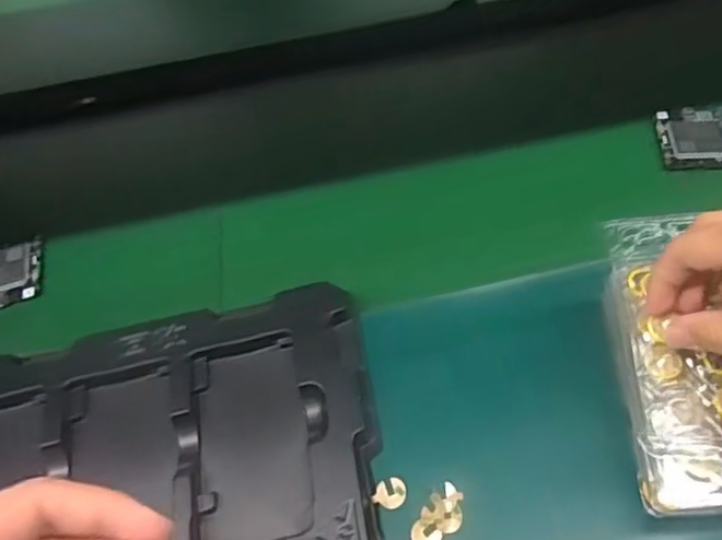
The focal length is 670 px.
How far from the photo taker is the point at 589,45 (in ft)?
3.959

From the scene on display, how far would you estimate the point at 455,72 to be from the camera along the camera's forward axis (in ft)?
4.140

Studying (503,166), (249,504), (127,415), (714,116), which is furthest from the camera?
(503,166)

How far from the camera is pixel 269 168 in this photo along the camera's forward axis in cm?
124.5

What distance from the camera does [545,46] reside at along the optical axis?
4.041 ft

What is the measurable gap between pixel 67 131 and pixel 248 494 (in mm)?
809

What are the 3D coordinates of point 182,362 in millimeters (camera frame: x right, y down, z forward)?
(-118, 61, 470)

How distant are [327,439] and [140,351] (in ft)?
0.484

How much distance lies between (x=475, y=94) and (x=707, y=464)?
1.031 meters

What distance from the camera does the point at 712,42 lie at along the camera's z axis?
3.685ft

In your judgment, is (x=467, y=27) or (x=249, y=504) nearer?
(x=249, y=504)

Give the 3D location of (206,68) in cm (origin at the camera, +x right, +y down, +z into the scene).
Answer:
(-26.2, -34.8, 115.7)

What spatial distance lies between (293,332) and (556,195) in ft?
3.397

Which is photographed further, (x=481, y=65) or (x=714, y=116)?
(x=481, y=65)

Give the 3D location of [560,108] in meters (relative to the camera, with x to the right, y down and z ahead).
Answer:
(0.390, -0.315, 1.257)

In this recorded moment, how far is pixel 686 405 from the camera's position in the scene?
36.0 cm

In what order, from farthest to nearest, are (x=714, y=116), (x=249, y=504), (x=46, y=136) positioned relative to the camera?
1. (x=46, y=136)
2. (x=714, y=116)
3. (x=249, y=504)

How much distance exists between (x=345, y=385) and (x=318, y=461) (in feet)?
0.168

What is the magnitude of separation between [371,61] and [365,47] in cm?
2.8

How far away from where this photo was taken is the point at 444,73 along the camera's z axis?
49.85 inches

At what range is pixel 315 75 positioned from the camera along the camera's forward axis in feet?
4.112

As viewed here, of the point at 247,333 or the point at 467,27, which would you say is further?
the point at 467,27

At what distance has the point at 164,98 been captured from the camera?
44.35 inches
